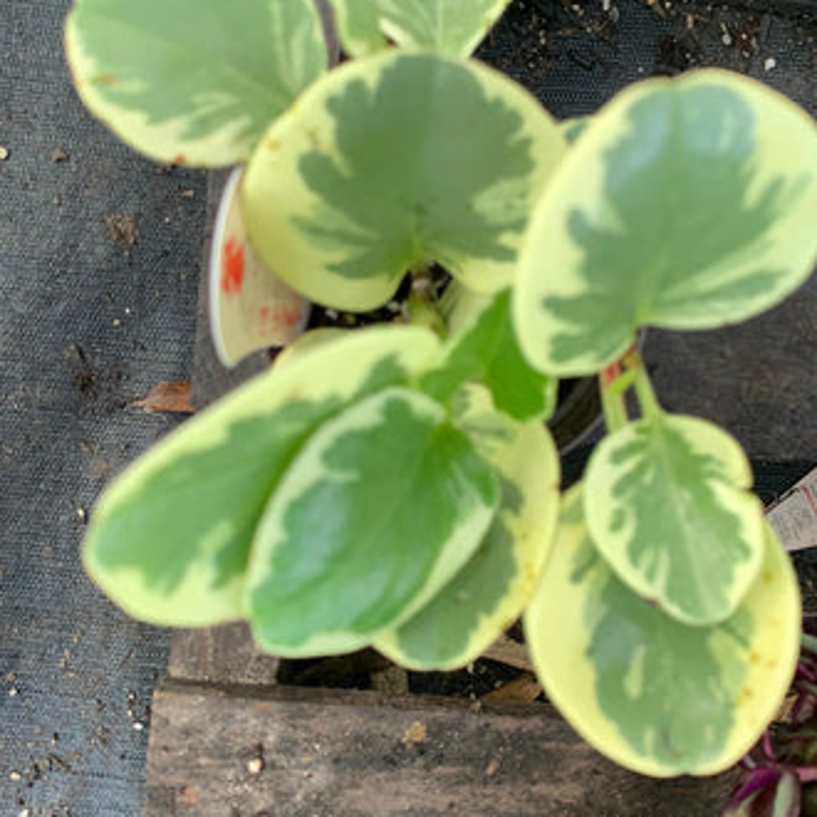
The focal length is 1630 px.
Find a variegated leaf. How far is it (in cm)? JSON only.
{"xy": [229, 481], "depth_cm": 35.7}
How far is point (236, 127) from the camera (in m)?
0.412
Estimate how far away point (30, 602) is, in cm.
70.4
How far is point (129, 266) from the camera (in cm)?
70.1
